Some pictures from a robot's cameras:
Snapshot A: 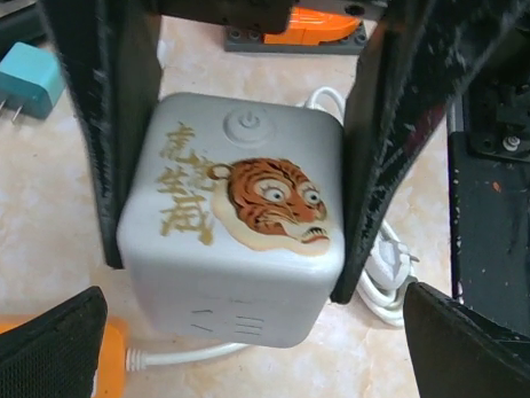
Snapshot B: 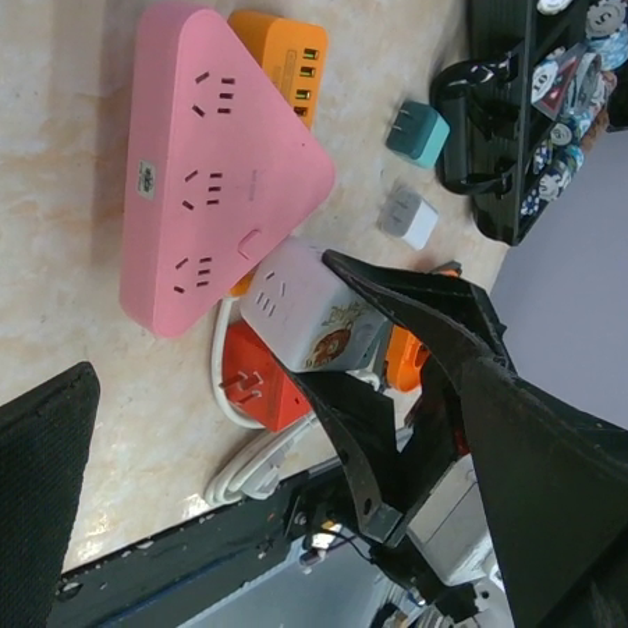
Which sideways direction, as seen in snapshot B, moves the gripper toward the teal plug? right
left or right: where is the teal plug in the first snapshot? left
